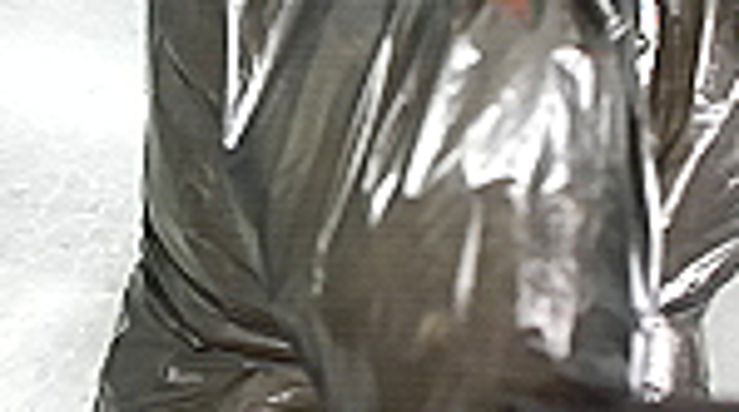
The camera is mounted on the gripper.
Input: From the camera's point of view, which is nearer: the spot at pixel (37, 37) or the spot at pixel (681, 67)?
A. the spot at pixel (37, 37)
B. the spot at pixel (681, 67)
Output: B
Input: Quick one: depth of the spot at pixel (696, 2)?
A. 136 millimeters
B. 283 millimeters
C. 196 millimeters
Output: A
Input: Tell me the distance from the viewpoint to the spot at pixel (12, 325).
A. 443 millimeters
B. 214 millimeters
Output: A
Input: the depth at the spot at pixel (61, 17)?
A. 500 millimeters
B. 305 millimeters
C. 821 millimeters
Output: A
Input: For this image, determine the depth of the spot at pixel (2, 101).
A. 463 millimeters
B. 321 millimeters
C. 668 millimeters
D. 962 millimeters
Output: A
